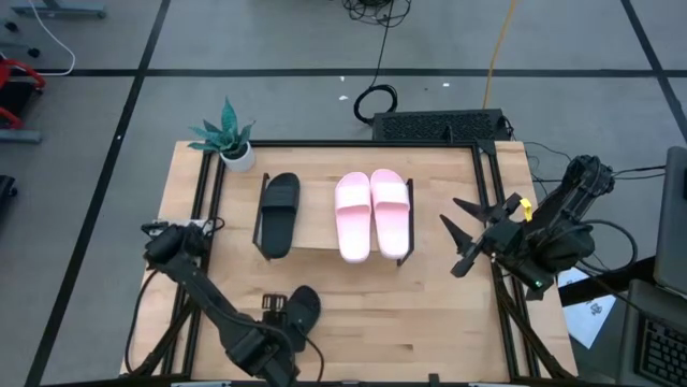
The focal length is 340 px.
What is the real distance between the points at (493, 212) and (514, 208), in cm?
3.7
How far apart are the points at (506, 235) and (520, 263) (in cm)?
7.6
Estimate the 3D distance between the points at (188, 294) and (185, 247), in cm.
8.8
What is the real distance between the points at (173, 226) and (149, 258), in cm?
7.2
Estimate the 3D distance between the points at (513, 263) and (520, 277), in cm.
3.2
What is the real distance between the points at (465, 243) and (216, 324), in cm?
45.4
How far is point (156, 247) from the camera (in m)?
0.655
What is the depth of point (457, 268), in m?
0.575
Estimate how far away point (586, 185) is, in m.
0.655
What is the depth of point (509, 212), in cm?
60.7
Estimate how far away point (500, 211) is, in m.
0.605
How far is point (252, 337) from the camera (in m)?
0.590
